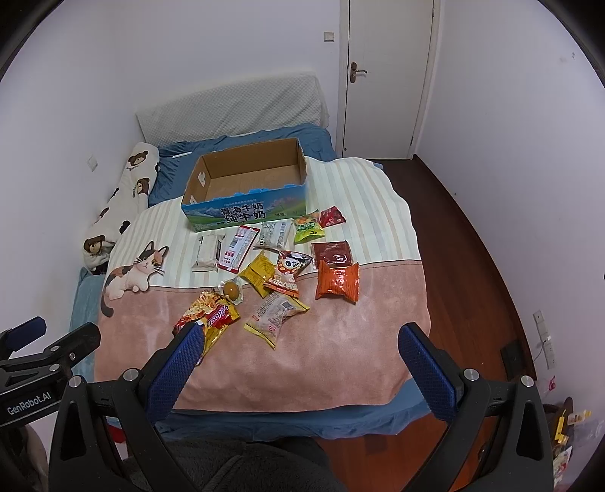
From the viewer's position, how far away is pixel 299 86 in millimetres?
1523

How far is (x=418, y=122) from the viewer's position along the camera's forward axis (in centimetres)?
184.3

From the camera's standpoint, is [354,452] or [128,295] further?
[354,452]

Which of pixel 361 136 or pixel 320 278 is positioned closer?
pixel 320 278

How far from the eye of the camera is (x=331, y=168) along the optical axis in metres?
0.705

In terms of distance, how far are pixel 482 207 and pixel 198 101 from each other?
2470 mm

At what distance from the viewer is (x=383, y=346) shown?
43.0 cm

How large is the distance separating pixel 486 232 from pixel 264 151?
1777 mm

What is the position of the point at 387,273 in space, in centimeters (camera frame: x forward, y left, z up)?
(49.8, -20.0, -3.8)

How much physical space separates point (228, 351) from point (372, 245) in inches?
15.98

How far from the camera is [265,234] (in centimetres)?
58.2

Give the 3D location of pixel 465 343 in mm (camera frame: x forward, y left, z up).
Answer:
(1107, -1045, -539)

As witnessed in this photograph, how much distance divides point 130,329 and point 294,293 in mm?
439

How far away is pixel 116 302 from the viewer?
507 millimetres

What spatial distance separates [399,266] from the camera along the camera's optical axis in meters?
0.507

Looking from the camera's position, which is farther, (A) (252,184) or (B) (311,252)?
(A) (252,184)

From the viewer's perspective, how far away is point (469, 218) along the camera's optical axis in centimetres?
161.5

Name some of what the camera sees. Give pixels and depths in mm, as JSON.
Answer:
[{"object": "panda packet", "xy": [288, 273], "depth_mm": 493}, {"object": "white door", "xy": [386, 76], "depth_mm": 1463}, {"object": "orange packet", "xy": [337, 281], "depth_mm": 479}, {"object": "red-yellow noodle bag", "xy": [209, 317], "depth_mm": 472}, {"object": "empty open cardboard box", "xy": [246, 212], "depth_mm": 590}]
